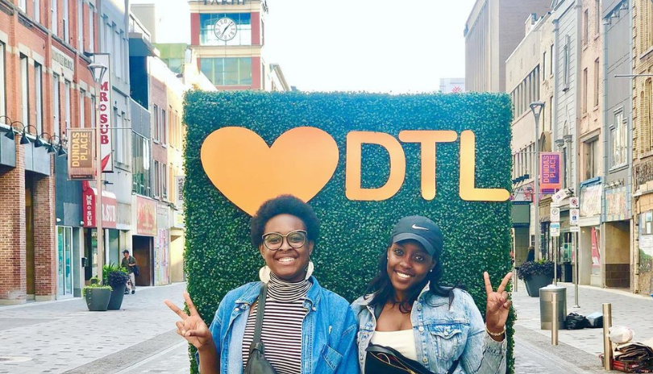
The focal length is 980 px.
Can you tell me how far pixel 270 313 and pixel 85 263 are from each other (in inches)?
1229

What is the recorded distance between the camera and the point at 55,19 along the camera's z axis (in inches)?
1309

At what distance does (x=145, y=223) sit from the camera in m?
47.4

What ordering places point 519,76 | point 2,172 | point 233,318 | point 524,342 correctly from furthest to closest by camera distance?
1. point 519,76
2. point 2,172
3. point 524,342
4. point 233,318

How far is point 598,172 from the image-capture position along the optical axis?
3966 cm

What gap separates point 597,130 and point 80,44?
2039 cm

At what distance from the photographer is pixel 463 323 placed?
5.10 m

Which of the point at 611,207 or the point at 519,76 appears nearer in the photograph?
the point at 611,207

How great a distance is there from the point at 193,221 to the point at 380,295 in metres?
3.80

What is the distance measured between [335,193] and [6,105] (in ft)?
69.8

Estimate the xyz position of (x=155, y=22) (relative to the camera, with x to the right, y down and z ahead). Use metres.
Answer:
(-11.42, -10.99, 65.56)

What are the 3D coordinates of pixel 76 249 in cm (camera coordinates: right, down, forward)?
(-882, 221, 3478)

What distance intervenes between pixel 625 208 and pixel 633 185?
4.19ft

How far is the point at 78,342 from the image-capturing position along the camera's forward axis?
16.7 metres

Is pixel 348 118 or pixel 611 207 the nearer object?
pixel 348 118

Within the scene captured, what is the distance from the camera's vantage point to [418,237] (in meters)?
4.96

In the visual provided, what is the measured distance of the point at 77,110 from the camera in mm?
35562

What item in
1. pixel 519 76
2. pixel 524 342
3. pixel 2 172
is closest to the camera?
pixel 524 342

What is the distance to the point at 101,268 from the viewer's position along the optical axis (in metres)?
26.1

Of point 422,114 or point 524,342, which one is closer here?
point 422,114

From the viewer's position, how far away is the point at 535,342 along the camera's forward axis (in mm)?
16562

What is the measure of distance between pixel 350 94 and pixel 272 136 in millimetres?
801

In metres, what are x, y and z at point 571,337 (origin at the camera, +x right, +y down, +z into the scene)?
(4.40, 2.70, 17.64)
